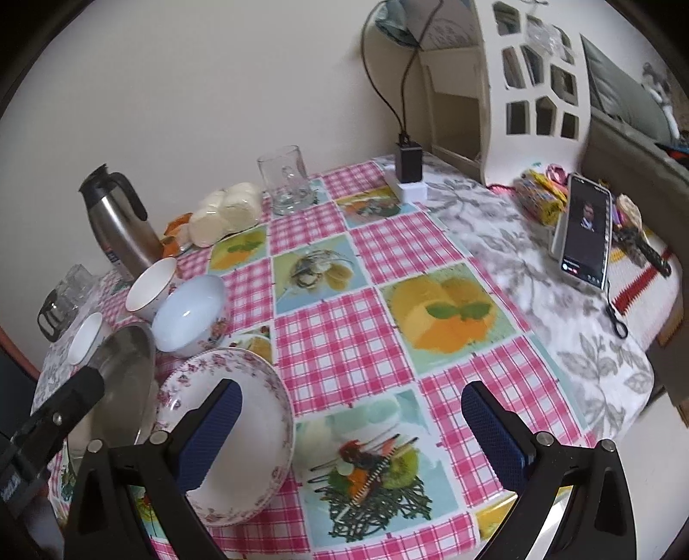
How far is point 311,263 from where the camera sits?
0.35m

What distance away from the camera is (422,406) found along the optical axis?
20.4 cm

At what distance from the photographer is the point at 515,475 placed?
0.184 feet

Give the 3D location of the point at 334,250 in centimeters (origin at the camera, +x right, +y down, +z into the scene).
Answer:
(-2.1, -7.3, 36.1)

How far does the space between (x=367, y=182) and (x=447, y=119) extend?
13.58 inches

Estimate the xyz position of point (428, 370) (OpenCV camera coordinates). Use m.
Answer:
(0.071, 0.060, 0.225)

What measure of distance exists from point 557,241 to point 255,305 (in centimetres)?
40.1

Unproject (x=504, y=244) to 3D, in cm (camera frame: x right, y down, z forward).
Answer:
(21.1, -8.1, 31.1)

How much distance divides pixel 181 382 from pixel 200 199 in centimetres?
51.0

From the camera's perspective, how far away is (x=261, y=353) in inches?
10.69

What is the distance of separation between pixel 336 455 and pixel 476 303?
0.20m

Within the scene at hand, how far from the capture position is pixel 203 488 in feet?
0.56

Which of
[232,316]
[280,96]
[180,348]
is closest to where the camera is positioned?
[180,348]

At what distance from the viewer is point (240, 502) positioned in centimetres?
16.1

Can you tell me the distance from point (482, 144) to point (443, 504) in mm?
573

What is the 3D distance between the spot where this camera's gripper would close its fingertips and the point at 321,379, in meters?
0.12

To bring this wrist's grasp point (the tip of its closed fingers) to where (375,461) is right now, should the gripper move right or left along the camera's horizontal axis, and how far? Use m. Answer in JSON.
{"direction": "right", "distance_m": 0.020}

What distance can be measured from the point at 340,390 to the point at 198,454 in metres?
0.17

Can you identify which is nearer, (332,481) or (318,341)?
(332,481)

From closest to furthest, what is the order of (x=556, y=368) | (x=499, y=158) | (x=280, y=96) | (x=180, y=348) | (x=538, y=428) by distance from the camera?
1. (x=538, y=428)
2. (x=556, y=368)
3. (x=180, y=348)
4. (x=499, y=158)
5. (x=280, y=96)

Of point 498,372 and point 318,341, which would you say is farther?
point 318,341

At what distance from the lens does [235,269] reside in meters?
0.38

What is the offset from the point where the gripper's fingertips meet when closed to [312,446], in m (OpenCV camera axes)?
(-0.032, 0.084, 0.069)

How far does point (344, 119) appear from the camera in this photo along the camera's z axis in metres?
0.53

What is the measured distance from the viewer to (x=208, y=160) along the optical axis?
1.641 feet

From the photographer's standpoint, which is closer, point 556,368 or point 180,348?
point 556,368

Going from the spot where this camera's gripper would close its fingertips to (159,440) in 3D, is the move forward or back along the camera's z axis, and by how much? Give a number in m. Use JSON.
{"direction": "back", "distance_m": 0.070}
